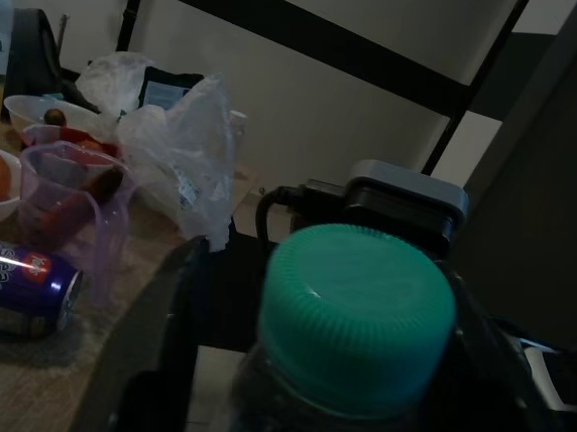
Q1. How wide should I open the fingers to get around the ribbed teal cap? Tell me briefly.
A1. roughly 32 mm

